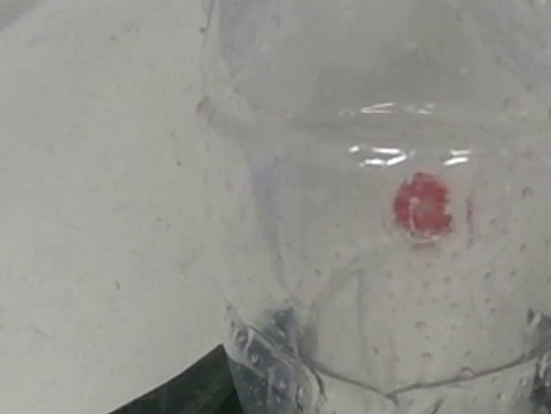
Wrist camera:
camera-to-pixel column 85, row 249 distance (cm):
38.3
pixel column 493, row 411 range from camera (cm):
10.9
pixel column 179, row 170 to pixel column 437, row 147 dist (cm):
31.2
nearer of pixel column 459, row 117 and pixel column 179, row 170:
pixel column 459, row 117
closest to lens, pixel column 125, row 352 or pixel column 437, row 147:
pixel column 437, row 147
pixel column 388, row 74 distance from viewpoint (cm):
10.7
